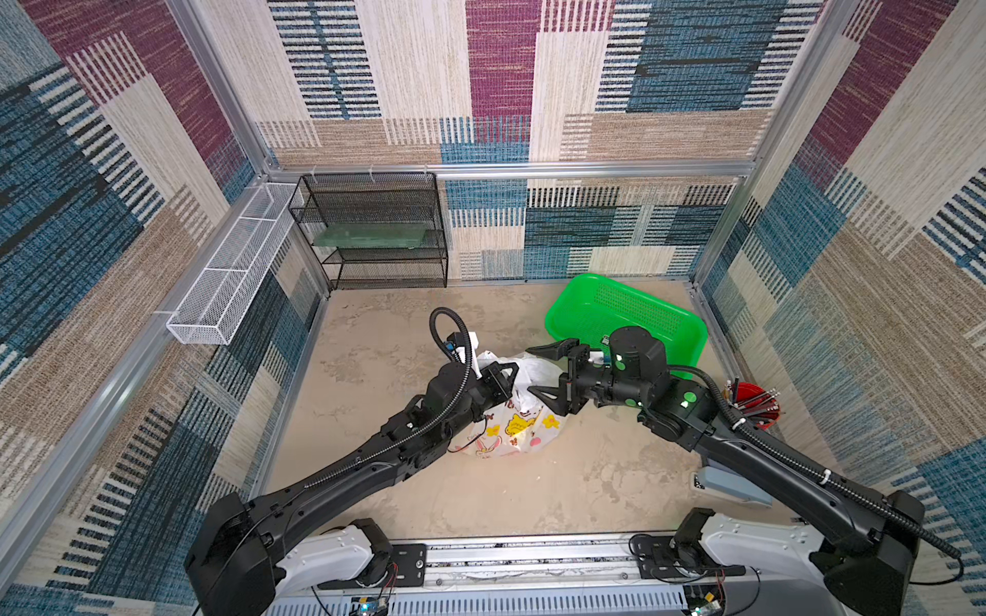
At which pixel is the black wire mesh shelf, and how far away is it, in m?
(372, 229), 1.091 m
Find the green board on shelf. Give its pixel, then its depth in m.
(353, 235), 1.001 m
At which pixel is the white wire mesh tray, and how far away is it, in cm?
(212, 312), 71.4 cm
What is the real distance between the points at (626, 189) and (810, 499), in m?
0.818
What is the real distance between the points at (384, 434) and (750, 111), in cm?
101.9
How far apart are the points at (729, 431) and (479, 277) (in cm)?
89.5
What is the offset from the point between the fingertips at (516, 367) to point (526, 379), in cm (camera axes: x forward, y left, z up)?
-1.0, -1.8, -2.0
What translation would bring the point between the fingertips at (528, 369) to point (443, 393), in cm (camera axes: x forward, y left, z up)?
-13.7, 12.8, -1.6
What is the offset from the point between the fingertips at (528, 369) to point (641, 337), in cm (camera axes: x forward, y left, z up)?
-15.0, -14.2, 6.4
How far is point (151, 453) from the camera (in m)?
0.640
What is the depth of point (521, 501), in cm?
83.2
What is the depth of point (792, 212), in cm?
86.8
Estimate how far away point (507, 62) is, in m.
0.786
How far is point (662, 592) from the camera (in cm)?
72.3
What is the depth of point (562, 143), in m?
0.931
